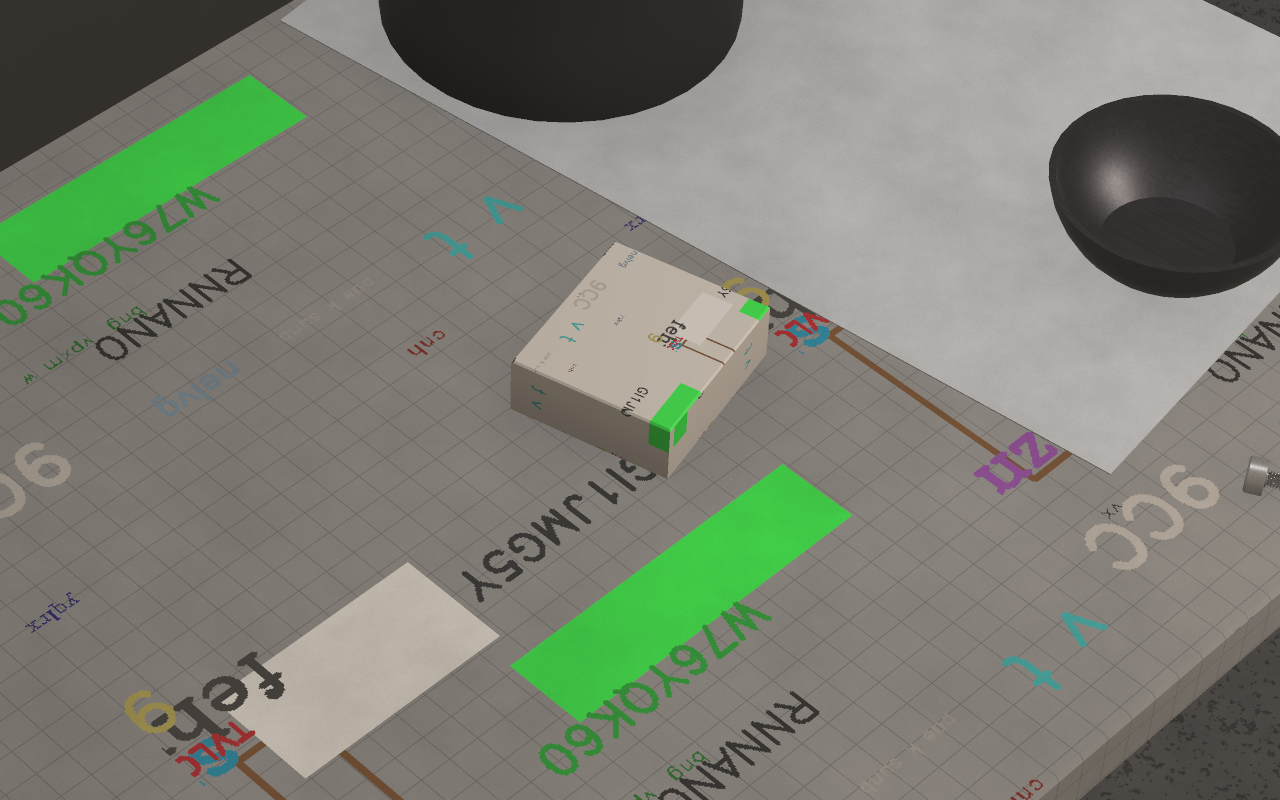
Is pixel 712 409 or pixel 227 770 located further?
pixel 712 409

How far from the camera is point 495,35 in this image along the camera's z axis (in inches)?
61.14

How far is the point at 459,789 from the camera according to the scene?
1.33 m

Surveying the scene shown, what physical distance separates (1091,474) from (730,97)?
263 millimetres

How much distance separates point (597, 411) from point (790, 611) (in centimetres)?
11.5

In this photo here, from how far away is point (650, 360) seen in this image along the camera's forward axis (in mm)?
1446

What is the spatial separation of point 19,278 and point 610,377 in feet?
0.85

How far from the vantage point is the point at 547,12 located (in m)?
1.54

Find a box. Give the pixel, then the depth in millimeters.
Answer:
(639,359), 1446 millimeters

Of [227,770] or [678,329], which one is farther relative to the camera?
[678,329]

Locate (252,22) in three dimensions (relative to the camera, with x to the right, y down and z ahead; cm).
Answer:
(-22.2, -21.6, 207.1)

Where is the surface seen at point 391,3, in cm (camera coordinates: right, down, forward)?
(-11.0, -17.5, 159.5)

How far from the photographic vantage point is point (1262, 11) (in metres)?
2.98

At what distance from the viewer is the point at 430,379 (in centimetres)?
147.4

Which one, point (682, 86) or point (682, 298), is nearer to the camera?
point (682, 298)

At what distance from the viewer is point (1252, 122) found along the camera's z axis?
153.9 cm

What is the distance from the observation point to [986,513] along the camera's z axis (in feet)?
4.70

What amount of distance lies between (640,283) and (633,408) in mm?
71
